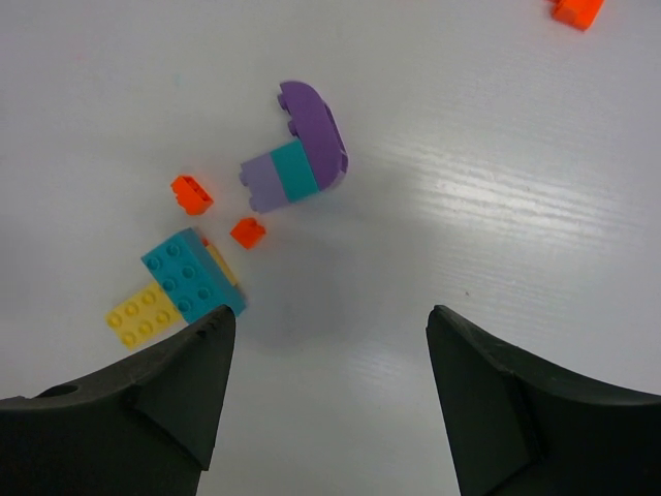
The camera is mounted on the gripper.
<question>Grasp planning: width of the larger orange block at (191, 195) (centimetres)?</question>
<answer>2 cm</answer>
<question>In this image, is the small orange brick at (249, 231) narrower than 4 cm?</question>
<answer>yes</answer>
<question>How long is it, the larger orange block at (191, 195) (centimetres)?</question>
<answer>3 cm</answer>
